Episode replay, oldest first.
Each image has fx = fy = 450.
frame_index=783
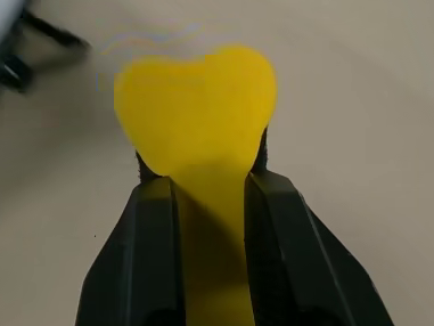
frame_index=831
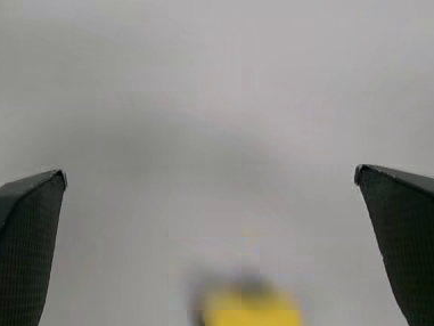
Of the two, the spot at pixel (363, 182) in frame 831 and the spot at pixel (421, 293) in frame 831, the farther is the spot at pixel (363, 182) in frame 831.
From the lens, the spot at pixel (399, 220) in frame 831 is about ninety-one millimetres away.
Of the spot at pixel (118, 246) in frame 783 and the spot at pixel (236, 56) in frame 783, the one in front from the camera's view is the spot at pixel (118, 246) in frame 783.
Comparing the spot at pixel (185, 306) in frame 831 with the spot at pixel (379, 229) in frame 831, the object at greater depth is the spot at pixel (185, 306) in frame 831.
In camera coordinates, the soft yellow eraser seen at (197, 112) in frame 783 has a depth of ninety-four millimetres.
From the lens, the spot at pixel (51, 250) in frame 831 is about ninety-one millimetres away.
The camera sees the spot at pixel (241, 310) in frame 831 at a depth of one hundred seventy-five millimetres.
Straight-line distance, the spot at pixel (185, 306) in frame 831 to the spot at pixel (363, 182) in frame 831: one hundred six millimetres.
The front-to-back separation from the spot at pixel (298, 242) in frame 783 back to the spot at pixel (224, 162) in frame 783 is twenty-three millimetres.
